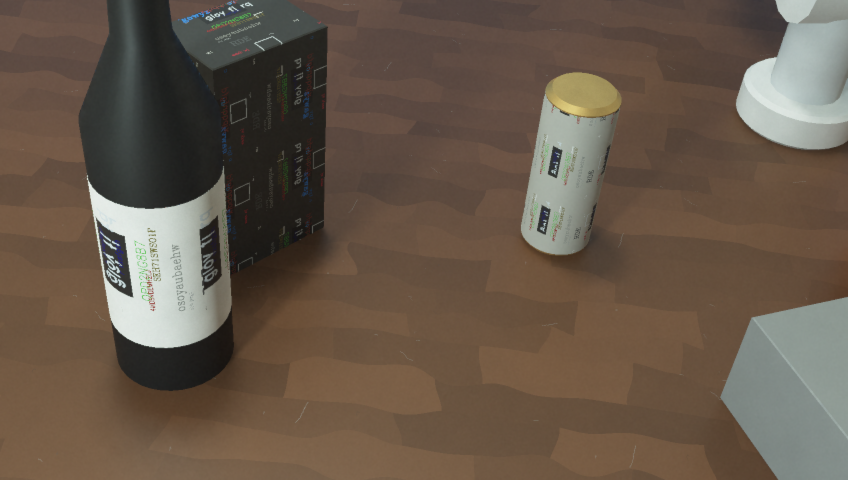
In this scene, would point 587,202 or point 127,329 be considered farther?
point 587,202

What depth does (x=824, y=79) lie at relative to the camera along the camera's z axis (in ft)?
2.99

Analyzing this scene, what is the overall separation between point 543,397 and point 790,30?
1.407 feet

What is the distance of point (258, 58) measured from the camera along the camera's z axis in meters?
0.67

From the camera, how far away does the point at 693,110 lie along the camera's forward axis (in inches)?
38.29

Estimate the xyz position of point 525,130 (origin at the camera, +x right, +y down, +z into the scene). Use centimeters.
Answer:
(8.9, -9.6, 92.7)

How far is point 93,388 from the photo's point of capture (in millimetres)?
673

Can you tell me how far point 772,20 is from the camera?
43.94 inches

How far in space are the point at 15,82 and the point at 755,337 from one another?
0.65 metres

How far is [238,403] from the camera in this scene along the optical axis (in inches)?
26.50

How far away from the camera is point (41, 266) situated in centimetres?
75.3

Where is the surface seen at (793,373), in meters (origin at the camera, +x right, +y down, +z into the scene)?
(0.218, 0.079, 0.627)

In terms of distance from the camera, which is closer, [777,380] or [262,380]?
[777,380]

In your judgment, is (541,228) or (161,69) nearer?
(161,69)

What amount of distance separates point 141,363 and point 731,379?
14.87 inches

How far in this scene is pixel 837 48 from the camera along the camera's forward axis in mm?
892

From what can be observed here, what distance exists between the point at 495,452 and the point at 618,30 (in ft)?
1.84

